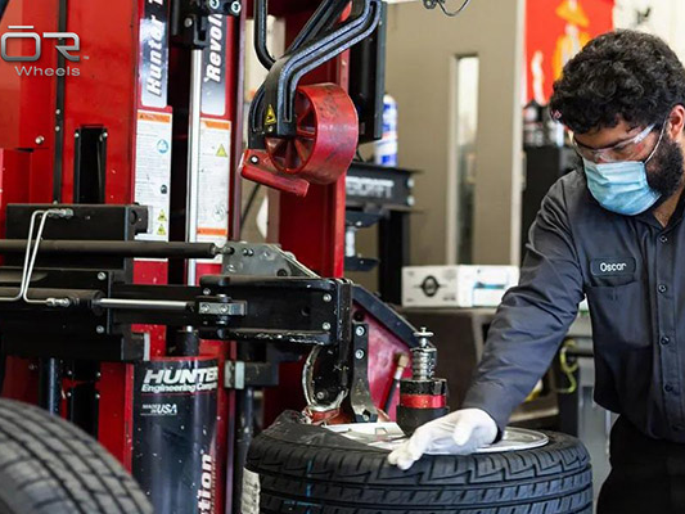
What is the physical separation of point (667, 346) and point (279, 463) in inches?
27.1

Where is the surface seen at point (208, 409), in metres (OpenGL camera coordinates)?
(-0.31, -0.35, -2.65)

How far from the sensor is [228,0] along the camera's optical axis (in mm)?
2458

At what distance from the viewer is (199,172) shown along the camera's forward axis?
8.90 ft

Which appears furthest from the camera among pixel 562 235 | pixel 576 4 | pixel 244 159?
pixel 576 4

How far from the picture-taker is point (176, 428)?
8.48 feet

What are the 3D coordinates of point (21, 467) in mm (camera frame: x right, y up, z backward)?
(-310, -203, -1121)

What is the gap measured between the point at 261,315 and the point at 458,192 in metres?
3.20

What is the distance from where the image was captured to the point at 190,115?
2.69 m

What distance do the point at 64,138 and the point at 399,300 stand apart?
2631 millimetres

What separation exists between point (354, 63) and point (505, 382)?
1.26 m

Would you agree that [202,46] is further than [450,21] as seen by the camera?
No

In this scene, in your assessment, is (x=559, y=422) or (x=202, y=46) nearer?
(x=202, y=46)

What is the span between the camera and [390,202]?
4.56 meters

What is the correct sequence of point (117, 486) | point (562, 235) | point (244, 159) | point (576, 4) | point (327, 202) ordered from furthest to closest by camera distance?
1. point (576, 4)
2. point (327, 202)
3. point (244, 159)
4. point (562, 235)
5. point (117, 486)

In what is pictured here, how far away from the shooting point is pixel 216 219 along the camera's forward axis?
2.76 m

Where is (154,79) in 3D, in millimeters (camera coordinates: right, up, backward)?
(-417, 396, -2570)

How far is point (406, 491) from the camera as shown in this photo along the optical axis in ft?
5.52

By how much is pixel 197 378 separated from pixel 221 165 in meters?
0.52

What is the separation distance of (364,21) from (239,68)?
1.81 ft

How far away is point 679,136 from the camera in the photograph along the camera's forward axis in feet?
6.34

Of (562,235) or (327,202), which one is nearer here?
(562,235)

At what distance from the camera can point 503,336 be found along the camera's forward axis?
6.33 ft
